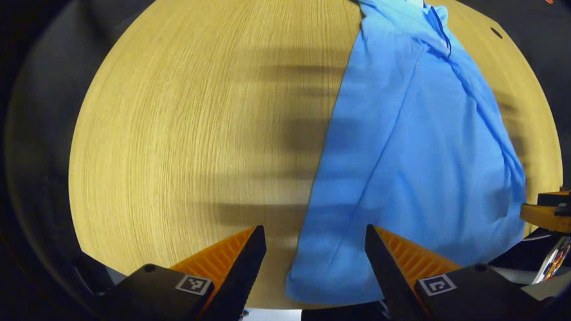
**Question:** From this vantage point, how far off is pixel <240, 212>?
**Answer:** 18.7cm

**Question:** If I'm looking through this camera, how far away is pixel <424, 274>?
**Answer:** 7.1cm

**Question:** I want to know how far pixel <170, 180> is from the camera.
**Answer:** 19.6cm

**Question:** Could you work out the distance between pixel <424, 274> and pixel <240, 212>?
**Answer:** 16.1cm

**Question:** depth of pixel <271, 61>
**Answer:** 21.4cm

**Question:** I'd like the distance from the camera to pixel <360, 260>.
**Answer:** 16.7cm

